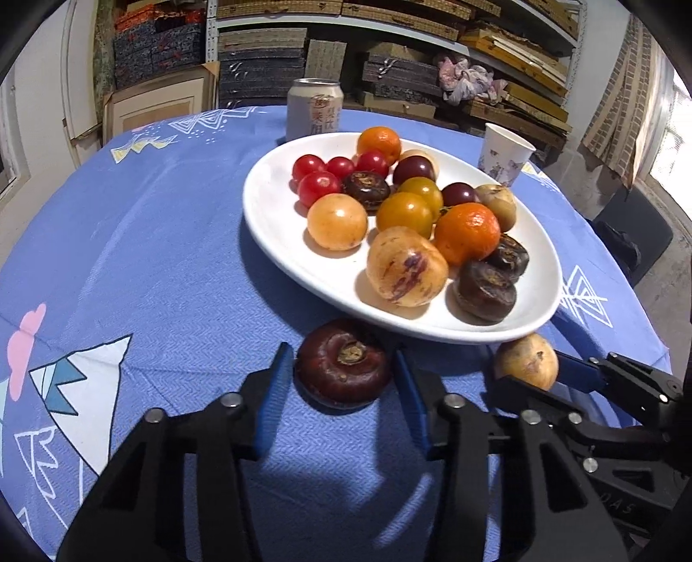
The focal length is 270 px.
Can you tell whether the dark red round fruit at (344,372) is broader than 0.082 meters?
No

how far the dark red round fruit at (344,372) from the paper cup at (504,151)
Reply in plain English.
A string stretched from the dark red round fruit at (344,372) to the paper cup at (504,151) would measure 0.312 meters.

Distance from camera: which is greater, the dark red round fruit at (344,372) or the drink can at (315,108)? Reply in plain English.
Ranking the dark red round fruit at (344,372) and the drink can at (315,108) by depth, the farther comes out as the drink can.

